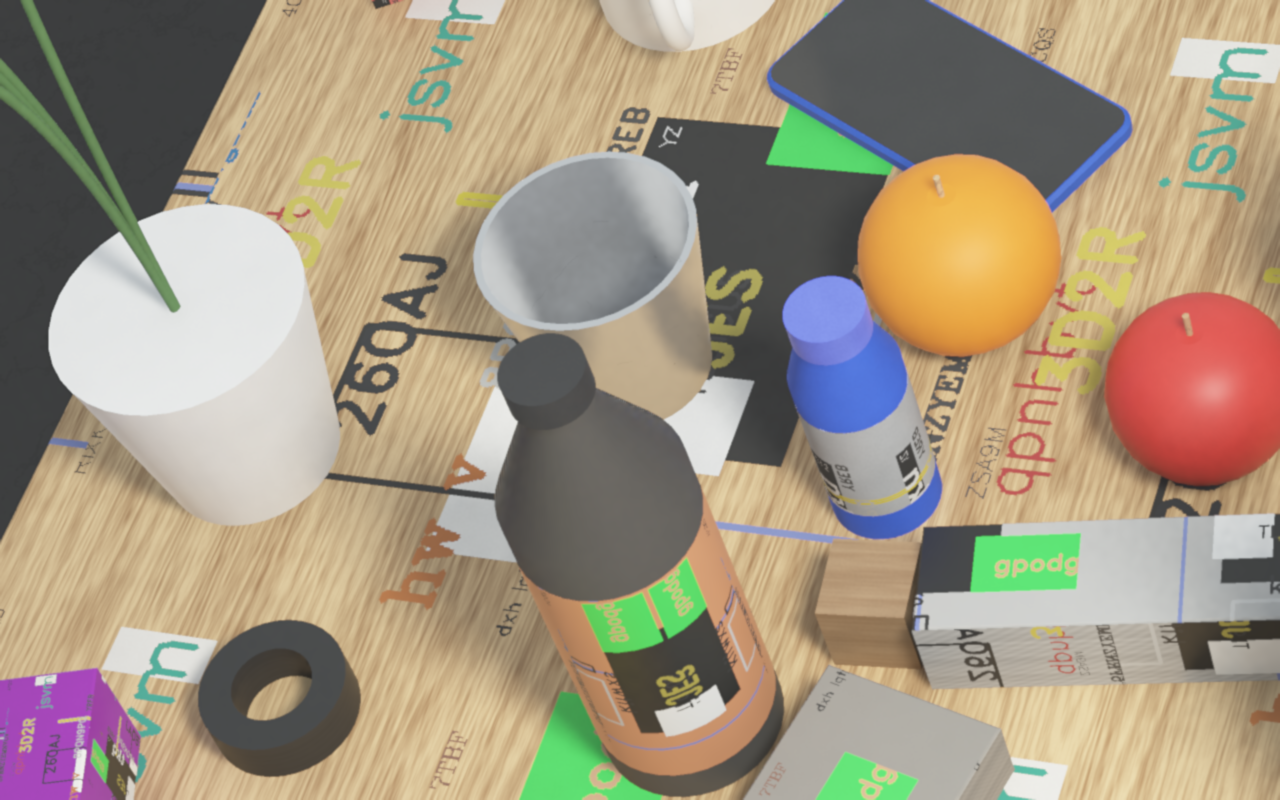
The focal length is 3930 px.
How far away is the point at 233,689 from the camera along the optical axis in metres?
1.475

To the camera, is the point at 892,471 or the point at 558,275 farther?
the point at 558,275

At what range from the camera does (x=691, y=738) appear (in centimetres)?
138.6

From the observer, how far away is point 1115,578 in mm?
1377

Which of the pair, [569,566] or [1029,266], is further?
[1029,266]

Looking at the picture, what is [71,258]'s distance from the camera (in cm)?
288.5

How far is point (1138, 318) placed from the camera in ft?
4.673

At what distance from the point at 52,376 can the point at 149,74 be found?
0.949ft

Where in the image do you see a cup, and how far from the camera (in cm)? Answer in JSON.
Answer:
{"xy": [599, 267], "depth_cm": 154.4}

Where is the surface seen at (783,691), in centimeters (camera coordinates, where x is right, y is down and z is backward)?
(5.2, 10.6, -143.2)

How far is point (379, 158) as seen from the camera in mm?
1651

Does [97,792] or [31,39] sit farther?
[31,39]

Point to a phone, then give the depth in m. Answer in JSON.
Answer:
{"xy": [947, 94], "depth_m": 1.581}

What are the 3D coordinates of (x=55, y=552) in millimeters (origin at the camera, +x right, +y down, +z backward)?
(-232, 61, -1561)

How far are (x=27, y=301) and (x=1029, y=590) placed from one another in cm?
160.3

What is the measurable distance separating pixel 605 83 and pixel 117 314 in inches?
9.98

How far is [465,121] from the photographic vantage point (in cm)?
165.1

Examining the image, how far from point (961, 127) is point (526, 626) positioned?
0.896ft

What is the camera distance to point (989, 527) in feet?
4.607
